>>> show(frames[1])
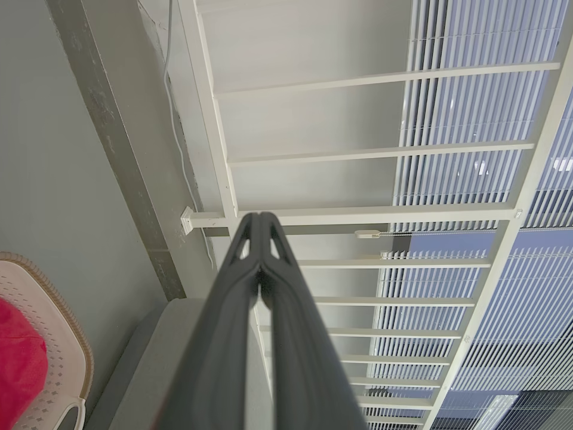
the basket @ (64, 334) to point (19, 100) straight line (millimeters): 403
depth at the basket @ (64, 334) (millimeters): 395
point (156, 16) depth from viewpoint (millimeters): 744
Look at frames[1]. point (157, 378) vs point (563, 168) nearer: point (157, 378)
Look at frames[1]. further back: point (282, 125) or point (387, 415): point (387, 415)
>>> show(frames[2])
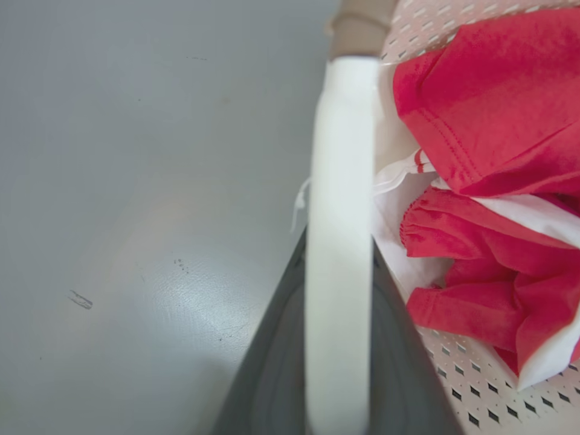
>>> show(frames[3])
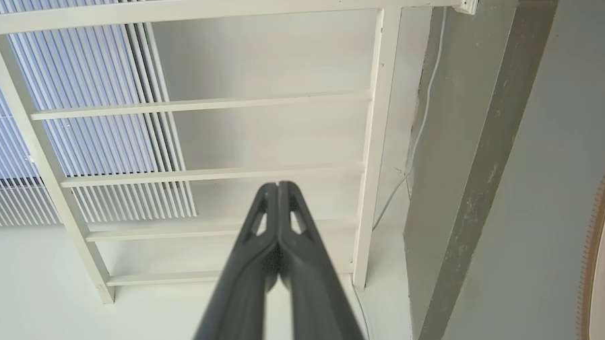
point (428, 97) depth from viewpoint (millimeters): 893
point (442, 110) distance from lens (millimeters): 833
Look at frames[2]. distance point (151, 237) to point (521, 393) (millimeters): 318
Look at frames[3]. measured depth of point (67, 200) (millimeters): 854
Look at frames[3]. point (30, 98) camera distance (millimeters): 695
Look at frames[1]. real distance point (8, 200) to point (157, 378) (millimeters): 436
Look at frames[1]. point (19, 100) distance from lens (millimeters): 434
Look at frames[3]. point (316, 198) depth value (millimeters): 1170
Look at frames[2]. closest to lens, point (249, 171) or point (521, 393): point (521, 393)
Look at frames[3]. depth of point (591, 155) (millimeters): 539
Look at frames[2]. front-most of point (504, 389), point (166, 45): point (504, 389)
